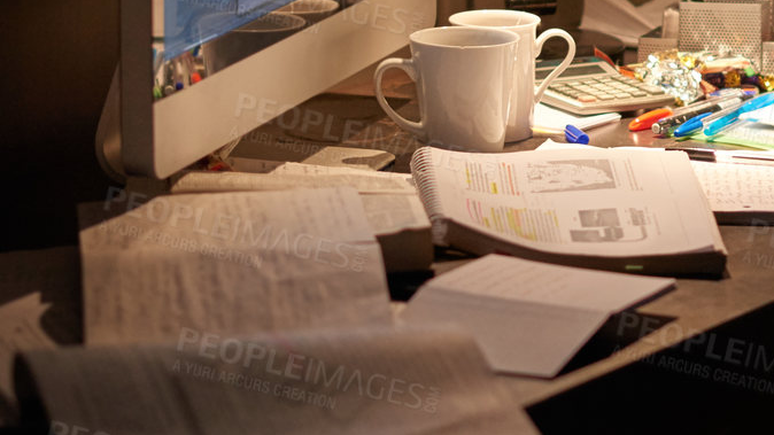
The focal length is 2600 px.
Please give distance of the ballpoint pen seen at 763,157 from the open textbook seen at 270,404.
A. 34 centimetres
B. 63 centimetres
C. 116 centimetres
B. 63 centimetres
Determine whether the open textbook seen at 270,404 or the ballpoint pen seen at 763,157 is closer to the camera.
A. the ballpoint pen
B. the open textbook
B. the open textbook
